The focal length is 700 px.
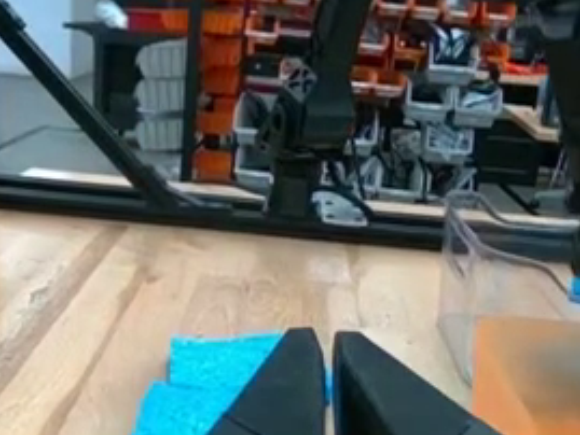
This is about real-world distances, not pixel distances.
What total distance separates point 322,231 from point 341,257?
54 millimetres

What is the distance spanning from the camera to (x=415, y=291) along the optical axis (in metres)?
0.67

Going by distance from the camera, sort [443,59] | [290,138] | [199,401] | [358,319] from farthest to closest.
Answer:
[443,59], [290,138], [358,319], [199,401]

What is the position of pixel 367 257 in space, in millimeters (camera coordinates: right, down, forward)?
(82, 43, 752)

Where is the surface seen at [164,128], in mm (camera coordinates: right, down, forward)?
(-377, -267, 2091)

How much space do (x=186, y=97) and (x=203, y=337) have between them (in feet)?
5.26

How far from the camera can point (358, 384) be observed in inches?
3.33

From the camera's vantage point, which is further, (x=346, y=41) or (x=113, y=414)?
(x=346, y=41)

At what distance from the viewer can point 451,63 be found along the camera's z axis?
6.916 feet

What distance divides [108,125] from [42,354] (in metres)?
0.36

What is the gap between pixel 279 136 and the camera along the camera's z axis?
74.5 centimetres

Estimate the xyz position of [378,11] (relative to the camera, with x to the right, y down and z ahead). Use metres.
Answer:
(0.258, -0.609, 2.104)

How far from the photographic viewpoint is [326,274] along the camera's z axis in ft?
2.25

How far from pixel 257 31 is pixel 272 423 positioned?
2204mm

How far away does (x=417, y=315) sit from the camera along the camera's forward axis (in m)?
0.61

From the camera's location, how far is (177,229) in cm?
77.0

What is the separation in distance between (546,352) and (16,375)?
13.23 inches

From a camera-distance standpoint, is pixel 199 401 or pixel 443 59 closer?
pixel 199 401

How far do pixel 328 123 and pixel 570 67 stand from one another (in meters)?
0.32

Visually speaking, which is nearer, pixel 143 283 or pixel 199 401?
pixel 199 401

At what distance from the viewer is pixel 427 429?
0.235 ft

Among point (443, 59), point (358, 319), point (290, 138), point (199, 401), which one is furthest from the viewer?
point (443, 59)

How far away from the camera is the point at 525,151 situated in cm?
249.7
